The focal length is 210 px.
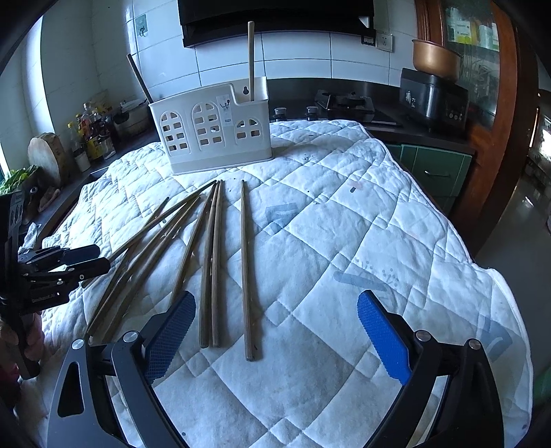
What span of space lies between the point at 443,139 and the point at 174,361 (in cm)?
90.4

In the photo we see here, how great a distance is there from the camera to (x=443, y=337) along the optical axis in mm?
116

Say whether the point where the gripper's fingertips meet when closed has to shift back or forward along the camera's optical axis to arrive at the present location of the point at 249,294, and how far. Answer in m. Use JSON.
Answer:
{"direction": "forward", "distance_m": 0.044}

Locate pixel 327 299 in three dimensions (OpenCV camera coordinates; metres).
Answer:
(0.043, 0.052, 0.163)

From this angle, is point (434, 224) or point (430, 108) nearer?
point (434, 224)

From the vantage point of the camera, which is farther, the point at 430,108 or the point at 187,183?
the point at 430,108

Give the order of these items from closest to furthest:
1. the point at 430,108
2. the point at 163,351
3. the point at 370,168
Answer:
the point at 163,351 < the point at 370,168 < the point at 430,108

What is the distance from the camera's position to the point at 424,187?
654 millimetres

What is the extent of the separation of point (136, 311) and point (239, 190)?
200 millimetres

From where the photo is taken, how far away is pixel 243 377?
12.3cm

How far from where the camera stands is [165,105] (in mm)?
255

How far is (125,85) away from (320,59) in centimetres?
106.1

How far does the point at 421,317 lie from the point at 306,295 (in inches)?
4.07

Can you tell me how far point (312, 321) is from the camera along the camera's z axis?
0.152m

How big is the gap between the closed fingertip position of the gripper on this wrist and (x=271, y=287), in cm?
4.8

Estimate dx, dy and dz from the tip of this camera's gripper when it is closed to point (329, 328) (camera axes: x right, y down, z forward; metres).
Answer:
(0.040, 0.034, 0.016)

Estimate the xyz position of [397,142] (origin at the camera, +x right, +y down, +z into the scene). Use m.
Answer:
(0.393, -0.296, 0.550)

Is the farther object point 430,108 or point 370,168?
point 430,108

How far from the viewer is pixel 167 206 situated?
10.87 inches

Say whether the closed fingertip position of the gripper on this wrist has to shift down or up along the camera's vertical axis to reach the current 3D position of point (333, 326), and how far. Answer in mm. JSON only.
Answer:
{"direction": "down", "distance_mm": 33}

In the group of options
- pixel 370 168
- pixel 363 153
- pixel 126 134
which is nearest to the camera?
pixel 370 168

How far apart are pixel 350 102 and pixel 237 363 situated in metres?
0.869

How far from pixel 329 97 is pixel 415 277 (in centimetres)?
73.5

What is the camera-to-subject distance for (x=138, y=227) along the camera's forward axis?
24.9 centimetres

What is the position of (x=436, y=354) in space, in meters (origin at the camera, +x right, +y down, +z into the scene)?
(0.059, 0.043, 0.050)

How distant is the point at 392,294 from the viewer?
0.157 m

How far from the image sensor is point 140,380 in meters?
0.044
